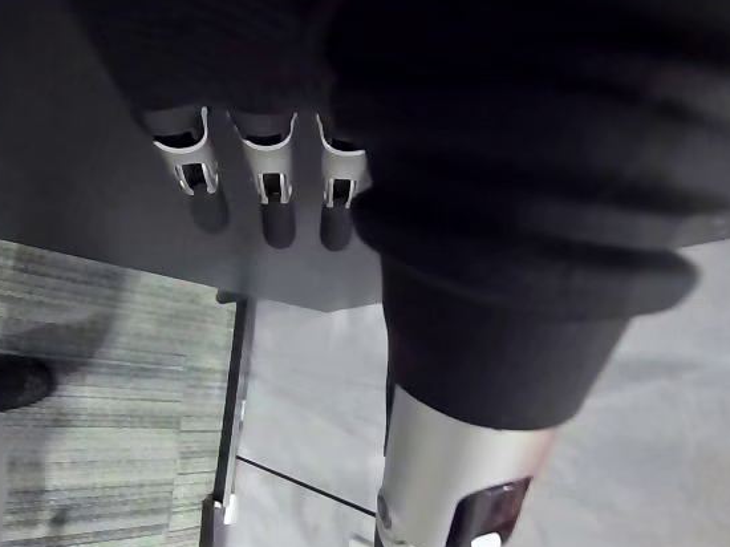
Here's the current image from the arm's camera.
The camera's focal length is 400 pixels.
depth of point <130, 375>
603 mm
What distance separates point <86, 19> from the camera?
63 mm
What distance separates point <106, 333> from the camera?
587 mm
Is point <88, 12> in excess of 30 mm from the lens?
yes
